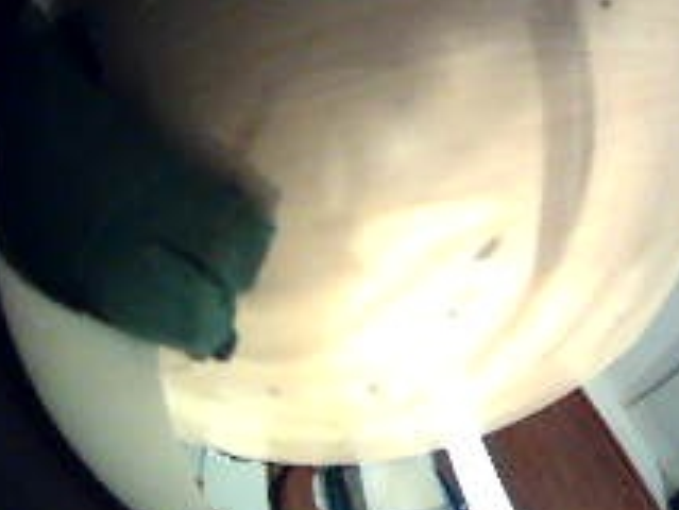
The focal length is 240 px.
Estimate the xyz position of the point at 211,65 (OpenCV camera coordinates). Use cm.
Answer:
(-2.4, -2.8, 3.1)

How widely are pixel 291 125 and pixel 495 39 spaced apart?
1.34 inches

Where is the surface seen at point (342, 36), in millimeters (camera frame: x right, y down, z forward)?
(-2, -31, 26)

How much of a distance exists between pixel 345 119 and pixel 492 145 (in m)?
0.023

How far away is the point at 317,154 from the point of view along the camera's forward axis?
0.114 feet

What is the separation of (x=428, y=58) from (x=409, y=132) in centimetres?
1.1

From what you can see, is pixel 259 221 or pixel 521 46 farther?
pixel 259 221

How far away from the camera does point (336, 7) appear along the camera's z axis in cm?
2.4

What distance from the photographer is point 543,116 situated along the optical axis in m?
0.025

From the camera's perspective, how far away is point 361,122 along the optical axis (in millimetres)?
31

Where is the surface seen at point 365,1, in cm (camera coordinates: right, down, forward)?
(0.1, -3.6, 2.2)

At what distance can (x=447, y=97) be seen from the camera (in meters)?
0.026

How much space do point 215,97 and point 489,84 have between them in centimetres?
4.5

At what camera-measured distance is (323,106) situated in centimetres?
3.1

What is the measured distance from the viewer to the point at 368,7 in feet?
0.075

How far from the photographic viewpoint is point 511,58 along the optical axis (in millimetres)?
20

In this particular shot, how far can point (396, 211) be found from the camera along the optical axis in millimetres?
37
